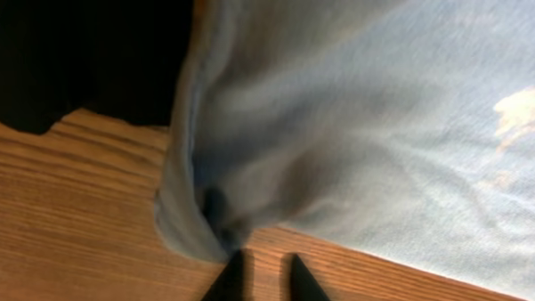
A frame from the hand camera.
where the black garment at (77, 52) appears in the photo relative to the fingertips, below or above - Above
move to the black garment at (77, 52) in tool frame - Left 0.048 m, then up 0.065 m, then forward 0.006 m
